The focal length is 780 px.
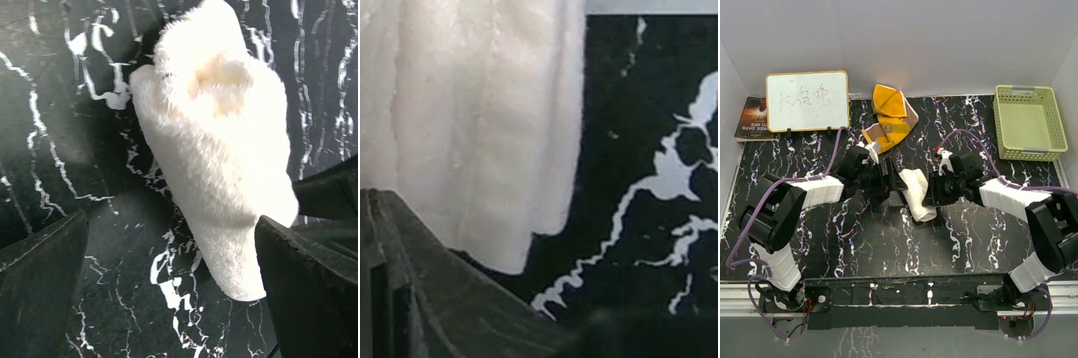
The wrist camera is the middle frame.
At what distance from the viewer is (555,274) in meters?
0.171

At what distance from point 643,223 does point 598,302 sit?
0.020m

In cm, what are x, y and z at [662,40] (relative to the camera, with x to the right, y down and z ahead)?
(2.2, -2.5, 15.1)

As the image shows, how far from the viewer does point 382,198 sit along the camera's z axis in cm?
13.2

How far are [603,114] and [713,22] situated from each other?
0.083 feet

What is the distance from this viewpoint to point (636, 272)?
167mm

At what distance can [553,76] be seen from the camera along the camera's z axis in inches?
5.84

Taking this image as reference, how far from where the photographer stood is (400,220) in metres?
0.121

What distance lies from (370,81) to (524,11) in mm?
32

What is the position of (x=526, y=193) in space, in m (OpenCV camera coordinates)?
(-0.003, 0.003, 0.158)

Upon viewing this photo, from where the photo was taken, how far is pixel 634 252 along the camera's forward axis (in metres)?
0.165

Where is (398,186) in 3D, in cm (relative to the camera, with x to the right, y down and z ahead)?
(-2.8, 0.2, 15.4)

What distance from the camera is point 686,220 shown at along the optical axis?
6.34 inches

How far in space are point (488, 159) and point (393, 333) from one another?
61 millimetres

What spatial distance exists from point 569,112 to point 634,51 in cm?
1.6

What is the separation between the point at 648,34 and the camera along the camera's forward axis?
151mm

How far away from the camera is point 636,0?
150mm

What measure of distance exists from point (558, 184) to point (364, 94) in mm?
46
